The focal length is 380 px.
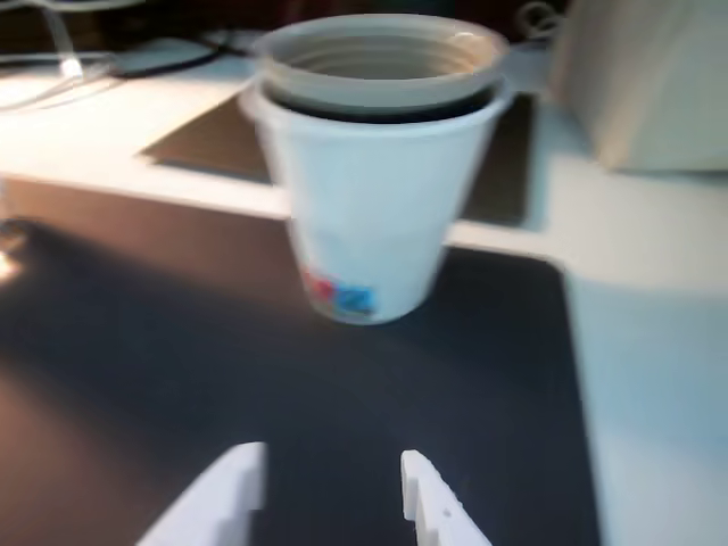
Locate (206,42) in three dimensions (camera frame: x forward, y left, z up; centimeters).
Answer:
(47.2, 20.4, 30.5)

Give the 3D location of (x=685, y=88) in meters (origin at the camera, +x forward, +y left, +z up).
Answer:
(0.200, -0.176, 0.107)

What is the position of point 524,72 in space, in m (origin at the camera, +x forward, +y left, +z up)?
(0.396, -0.169, 0.224)

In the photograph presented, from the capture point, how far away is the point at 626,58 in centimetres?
23.0

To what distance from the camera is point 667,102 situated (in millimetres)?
208

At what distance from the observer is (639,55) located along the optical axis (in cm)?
21.6

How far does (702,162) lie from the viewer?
0.223 meters

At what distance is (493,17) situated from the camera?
48.5cm

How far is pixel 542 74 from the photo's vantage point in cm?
38.7

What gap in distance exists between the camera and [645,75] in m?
0.212

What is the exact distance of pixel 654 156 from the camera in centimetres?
22.9

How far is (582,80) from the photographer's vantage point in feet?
0.937
